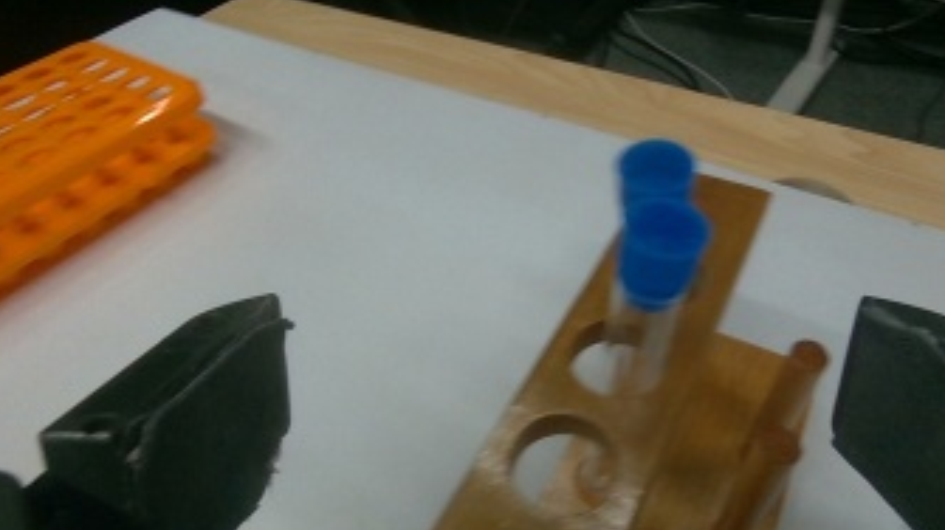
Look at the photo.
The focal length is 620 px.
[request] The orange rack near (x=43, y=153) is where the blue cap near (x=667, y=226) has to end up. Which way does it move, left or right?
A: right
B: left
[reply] B
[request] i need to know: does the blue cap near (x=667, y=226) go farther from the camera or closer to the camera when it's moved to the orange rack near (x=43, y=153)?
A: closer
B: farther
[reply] B
